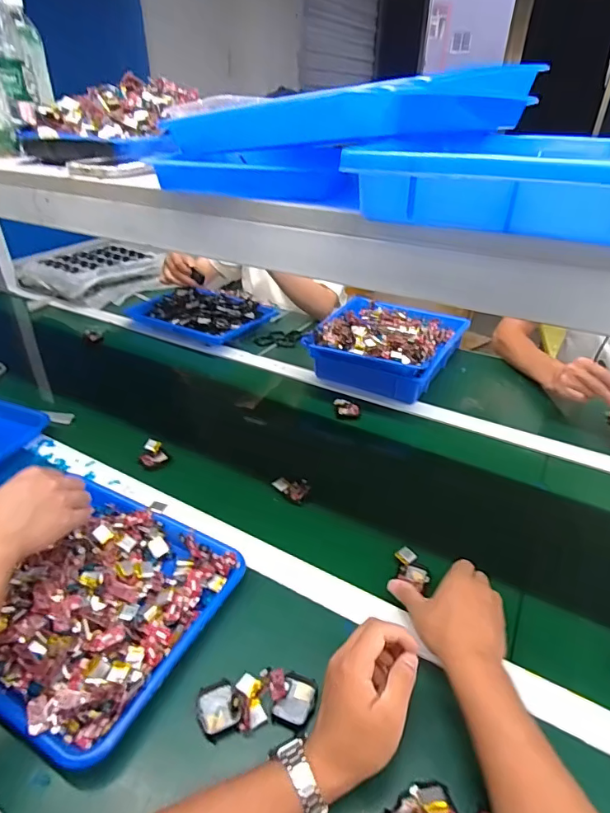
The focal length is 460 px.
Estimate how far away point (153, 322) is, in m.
1.185
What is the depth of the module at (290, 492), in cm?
69.4
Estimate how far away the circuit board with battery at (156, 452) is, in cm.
75.4
